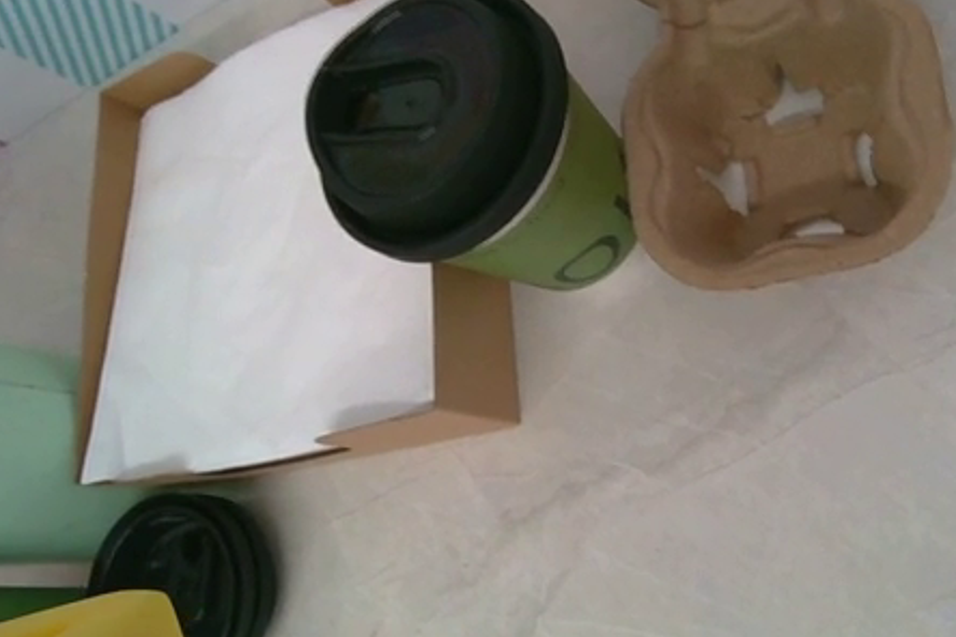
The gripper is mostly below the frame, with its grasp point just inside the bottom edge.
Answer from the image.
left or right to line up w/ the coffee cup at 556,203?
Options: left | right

left

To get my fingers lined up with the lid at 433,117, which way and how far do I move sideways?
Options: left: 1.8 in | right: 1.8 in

left: 1.8 in

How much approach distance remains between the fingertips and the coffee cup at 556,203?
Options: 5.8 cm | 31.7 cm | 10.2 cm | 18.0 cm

18.0 cm

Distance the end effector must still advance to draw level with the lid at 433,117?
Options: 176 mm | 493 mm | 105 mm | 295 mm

176 mm

